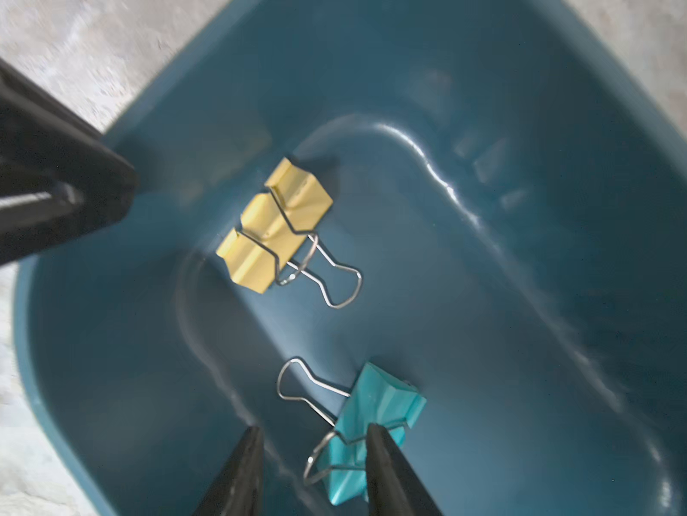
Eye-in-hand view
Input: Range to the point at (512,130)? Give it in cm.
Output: 9.5 centimeters.
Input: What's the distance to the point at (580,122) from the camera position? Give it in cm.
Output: 8.1 centimeters.
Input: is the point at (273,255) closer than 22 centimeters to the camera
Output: Yes.
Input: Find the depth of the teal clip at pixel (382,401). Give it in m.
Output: 0.122 meters.
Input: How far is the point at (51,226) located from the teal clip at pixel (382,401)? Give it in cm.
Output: 12.2 centimeters.
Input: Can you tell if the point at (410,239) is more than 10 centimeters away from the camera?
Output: Yes.
